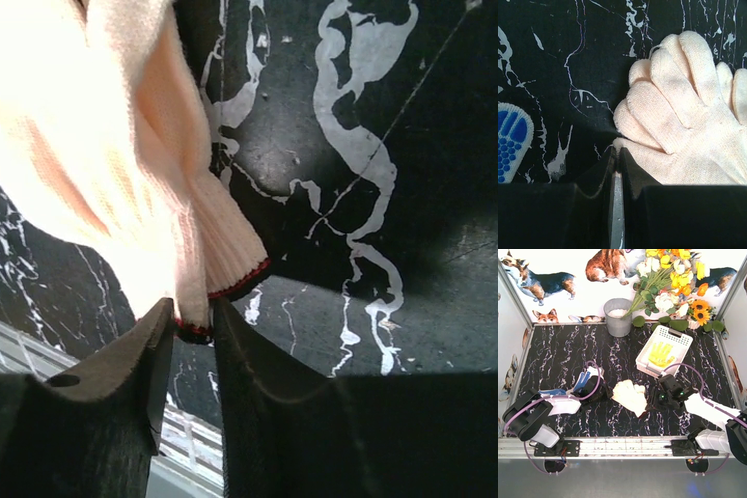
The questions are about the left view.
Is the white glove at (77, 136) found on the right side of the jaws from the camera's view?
no
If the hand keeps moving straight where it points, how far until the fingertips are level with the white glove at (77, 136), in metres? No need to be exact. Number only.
0.05
